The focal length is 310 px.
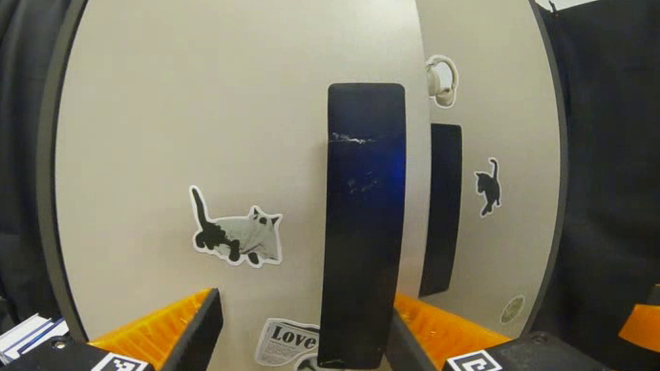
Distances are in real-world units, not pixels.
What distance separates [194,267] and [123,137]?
93 mm

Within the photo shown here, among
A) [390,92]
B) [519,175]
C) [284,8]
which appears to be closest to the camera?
[390,92]

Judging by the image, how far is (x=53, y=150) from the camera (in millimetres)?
145

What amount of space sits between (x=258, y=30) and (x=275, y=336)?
0.617ft

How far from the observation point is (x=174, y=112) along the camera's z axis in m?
0.142

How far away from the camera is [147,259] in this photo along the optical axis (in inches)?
5.80

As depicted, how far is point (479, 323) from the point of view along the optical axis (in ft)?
0.882

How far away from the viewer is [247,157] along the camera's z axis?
143 millimetres

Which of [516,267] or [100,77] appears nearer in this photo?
[100,77]

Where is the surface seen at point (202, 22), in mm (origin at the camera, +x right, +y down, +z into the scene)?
(-71, -106, 140)

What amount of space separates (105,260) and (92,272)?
0.020 meters

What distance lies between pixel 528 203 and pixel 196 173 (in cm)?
30.5

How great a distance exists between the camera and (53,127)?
144mm

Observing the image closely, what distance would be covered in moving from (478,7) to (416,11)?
0.626 feet

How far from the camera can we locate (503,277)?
0.270 meters

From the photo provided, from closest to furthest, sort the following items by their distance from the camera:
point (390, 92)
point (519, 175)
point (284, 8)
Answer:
point (390, 92) < point (284, 8) < point (519, 175)

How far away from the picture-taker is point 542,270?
0.289 meters

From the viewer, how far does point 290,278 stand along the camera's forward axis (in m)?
0.145

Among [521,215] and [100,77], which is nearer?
[100,77]

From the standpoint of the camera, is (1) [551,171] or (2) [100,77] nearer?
(2) [100,77]

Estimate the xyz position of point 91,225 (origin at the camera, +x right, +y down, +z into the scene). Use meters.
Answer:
(-0.148, 0.033, 0.148)

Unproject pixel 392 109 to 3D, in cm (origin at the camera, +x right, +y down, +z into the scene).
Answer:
(2.4, -3.2, 11.1)

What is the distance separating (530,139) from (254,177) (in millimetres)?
281
